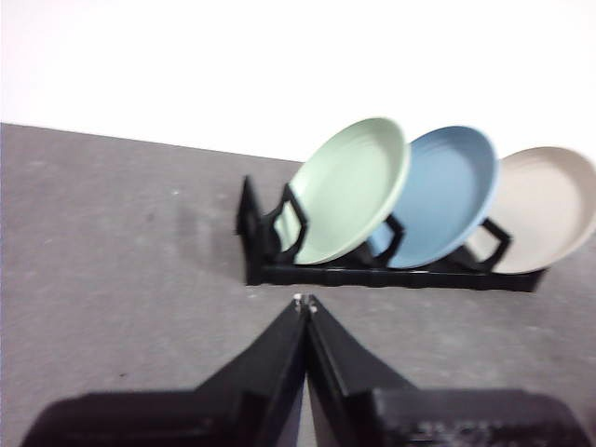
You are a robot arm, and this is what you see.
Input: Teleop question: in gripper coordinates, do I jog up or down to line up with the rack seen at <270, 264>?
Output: down
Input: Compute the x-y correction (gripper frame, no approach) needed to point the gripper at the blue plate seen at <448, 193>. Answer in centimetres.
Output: right by 17.7, down by 7.6
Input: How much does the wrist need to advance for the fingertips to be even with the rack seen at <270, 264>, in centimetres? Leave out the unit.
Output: 31.4
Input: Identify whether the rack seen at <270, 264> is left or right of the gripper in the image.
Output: left
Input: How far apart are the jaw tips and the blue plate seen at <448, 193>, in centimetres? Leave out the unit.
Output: 43.4
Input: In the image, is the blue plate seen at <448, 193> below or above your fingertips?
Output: above
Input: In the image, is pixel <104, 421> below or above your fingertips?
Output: below
